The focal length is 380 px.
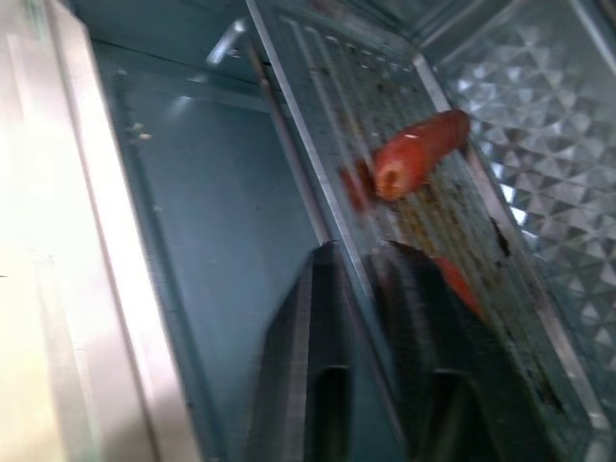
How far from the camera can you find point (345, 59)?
0.18 meters

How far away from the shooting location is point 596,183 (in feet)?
0.70

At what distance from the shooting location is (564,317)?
8.28 inches

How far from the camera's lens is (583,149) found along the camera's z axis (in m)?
0.22

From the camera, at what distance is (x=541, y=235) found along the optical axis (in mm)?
218

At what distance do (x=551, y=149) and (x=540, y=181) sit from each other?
0.071 feet

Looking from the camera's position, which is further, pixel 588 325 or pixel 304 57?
pixel 588 325

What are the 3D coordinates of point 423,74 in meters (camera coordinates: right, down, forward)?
(0.075, -0.098, 0.236)

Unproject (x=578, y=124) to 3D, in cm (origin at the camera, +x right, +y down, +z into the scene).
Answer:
(16.0, -6.2, 21.8)

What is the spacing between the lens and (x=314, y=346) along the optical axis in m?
0.06

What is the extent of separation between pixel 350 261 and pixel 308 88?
6.9 centimetres

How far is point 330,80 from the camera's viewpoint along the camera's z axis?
15.6 centimetres

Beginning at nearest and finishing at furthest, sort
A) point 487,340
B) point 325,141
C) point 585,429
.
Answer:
point 487,340
point 325,141
point 585,429

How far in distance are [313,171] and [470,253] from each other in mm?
110

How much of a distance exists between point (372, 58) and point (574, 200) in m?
0.14

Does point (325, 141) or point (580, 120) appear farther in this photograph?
point (580, 120)

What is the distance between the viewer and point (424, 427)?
62 mm

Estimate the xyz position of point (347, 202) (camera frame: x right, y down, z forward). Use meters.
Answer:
(0.014, -0.009, 0.117)

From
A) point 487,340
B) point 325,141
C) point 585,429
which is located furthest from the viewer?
point 585,429

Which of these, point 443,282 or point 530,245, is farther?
point 530,245

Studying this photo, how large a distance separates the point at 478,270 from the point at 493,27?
0.16 m

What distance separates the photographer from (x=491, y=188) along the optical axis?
22.2 cm

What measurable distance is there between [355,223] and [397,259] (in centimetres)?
3.2
